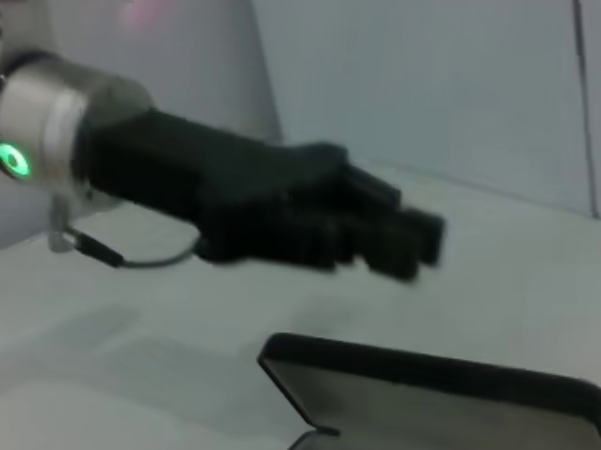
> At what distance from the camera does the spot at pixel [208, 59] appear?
108.2 cm
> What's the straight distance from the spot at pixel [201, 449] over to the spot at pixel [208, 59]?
56.2 cm
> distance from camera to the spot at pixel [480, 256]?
79.6 cm
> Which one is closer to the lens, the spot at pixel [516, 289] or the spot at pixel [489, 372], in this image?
the spot at pixel [489, 372]
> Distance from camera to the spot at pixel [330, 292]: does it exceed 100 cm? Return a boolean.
false
